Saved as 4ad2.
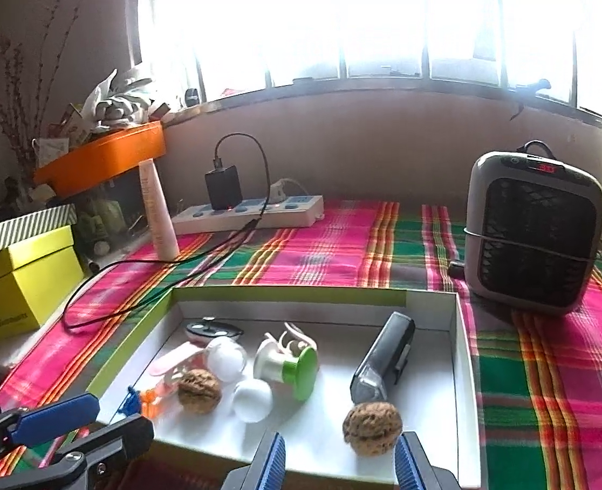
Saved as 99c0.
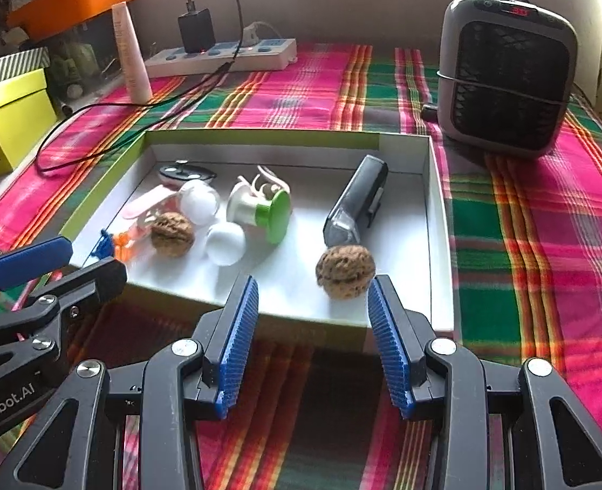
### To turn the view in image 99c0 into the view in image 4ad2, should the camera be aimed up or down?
up

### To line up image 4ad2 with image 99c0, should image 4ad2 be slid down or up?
up

